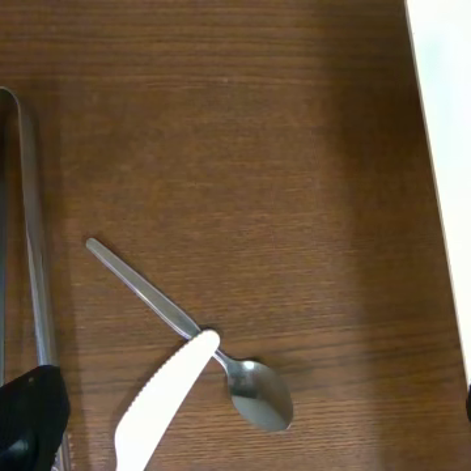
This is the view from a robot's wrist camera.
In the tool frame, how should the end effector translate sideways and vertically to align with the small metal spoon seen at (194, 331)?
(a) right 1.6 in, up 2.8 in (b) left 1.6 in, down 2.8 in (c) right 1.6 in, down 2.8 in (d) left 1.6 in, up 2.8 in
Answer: (b) left 1.6 in, down 2.8 in
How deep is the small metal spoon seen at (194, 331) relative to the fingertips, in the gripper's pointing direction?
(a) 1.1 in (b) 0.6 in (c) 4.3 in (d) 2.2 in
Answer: (c) 4.3 in
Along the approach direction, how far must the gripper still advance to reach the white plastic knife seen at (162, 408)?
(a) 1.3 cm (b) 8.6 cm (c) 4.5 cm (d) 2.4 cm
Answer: (b) 8.6 cm
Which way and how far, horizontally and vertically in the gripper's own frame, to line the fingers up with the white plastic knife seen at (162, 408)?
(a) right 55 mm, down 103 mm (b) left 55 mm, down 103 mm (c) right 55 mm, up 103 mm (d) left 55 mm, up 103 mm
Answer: (b) left 55 mm, down 103 mm
